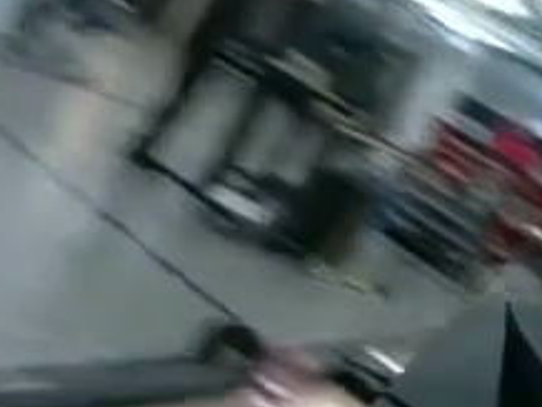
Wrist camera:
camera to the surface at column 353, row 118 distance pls ~371.9 cm
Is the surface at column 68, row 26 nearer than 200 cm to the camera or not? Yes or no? No
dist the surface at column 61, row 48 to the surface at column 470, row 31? ~188.3 cm
